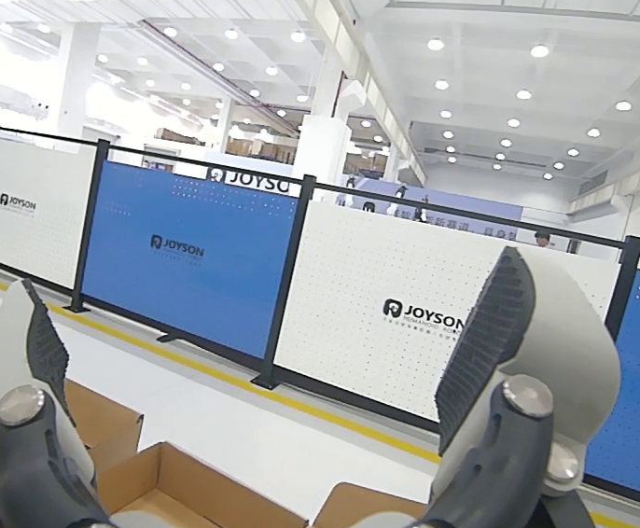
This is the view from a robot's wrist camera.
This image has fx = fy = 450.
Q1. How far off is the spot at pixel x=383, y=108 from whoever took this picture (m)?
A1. 5.95 m

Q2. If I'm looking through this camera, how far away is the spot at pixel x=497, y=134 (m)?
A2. 6.72 m

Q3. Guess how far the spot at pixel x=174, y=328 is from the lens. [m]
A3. 2.31 m

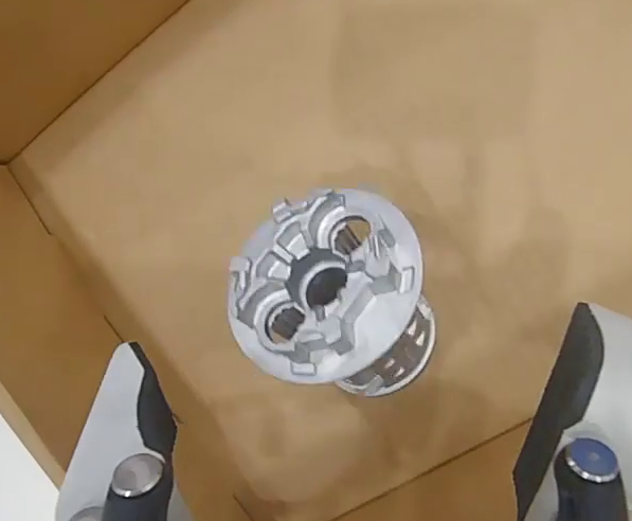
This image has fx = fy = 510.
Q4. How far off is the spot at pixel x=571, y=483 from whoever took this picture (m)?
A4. 0.07 m

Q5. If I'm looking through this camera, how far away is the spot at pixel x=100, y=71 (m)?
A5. 0.20 m

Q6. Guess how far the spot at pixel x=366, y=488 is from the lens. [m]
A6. 0.21 m

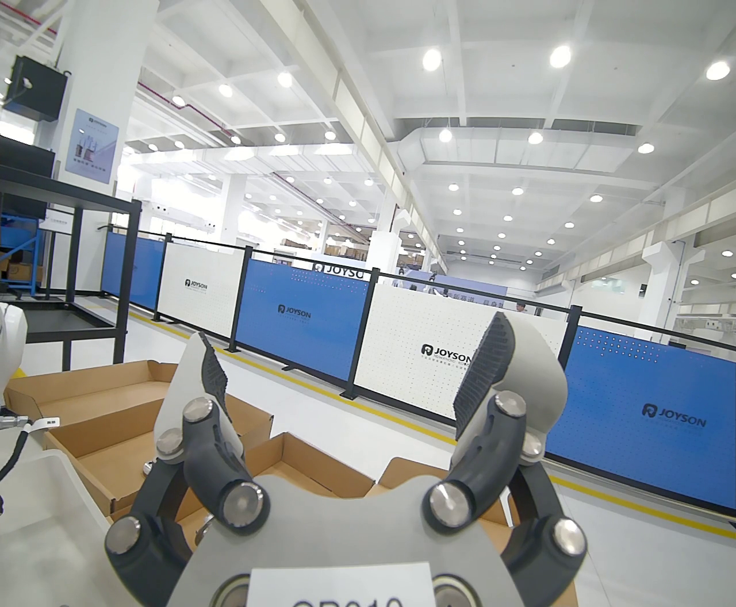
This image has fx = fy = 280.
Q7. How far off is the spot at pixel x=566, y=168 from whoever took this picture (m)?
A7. 3.85 m

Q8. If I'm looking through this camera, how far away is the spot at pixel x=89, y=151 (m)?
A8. 2.51 m

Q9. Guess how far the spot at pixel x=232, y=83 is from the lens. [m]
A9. 3.35 m

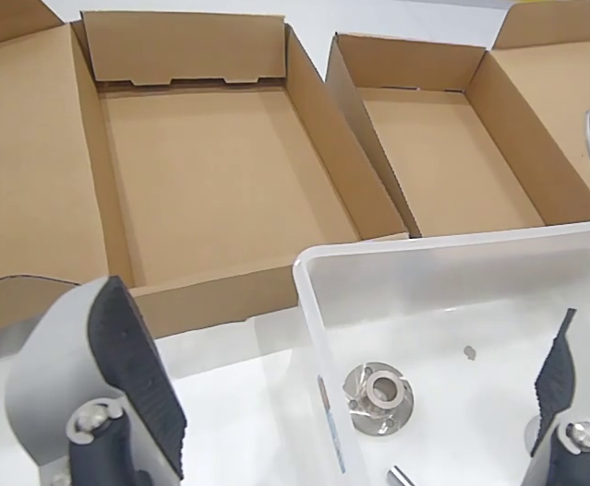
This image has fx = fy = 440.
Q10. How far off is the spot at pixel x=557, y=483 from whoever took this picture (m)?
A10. 0.07 m

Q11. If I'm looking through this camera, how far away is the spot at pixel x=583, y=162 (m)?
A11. 0.45 m

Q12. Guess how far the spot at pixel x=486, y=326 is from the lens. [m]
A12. 0.38 m

